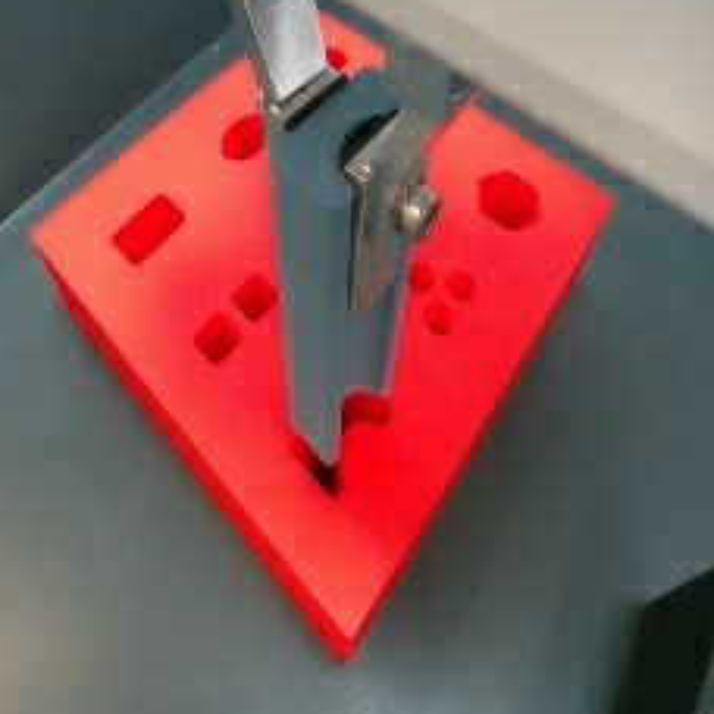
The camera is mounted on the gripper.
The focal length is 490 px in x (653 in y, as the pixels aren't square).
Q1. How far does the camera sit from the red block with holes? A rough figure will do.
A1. ~251 millimetres

